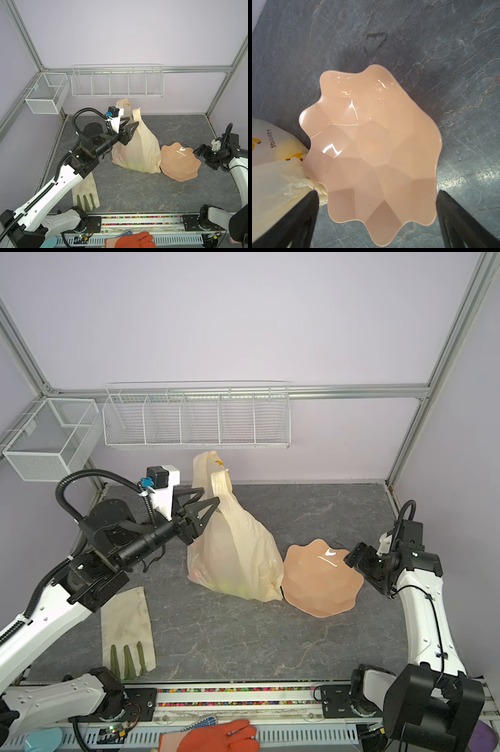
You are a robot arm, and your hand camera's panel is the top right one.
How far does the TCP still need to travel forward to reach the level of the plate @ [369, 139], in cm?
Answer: 15.9
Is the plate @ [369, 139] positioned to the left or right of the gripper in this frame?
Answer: left
